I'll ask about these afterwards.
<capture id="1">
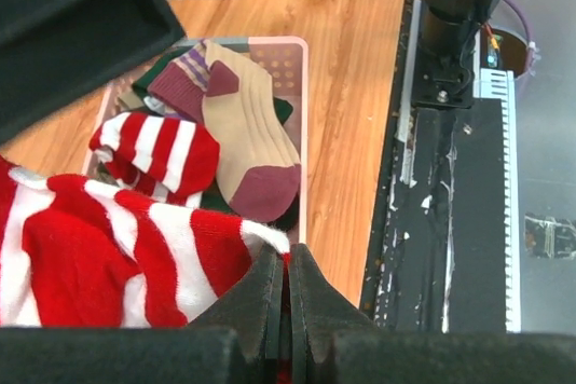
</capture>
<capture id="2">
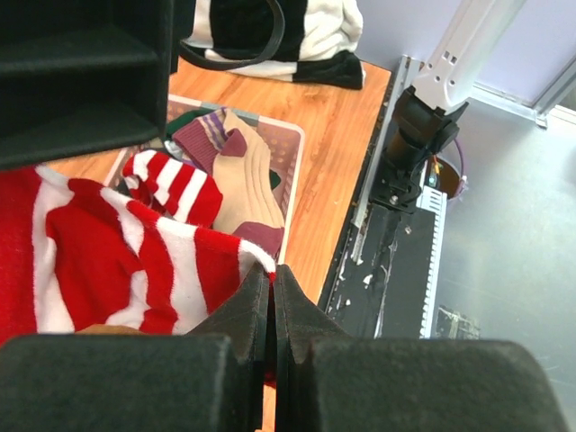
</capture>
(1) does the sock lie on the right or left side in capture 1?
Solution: left
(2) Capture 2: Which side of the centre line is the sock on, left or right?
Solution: left
